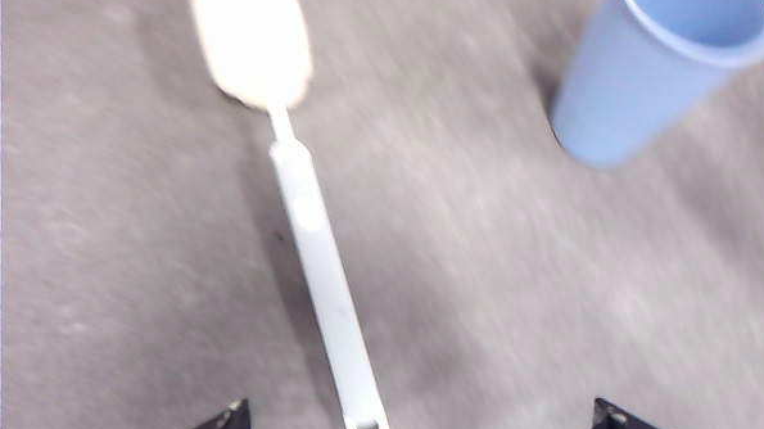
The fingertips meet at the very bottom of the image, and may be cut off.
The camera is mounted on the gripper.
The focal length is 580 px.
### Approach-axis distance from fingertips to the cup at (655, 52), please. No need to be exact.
18 centimeters

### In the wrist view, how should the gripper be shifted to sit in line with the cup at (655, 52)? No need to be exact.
Right: 11 centimeters, up: 9 centimeters

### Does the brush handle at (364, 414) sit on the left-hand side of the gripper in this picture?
Yes

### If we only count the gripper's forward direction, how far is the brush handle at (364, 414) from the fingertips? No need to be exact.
13 centimeters

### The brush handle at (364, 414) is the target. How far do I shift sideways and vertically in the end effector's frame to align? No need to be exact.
Left: 3 centimeters, down: 8 centimeters

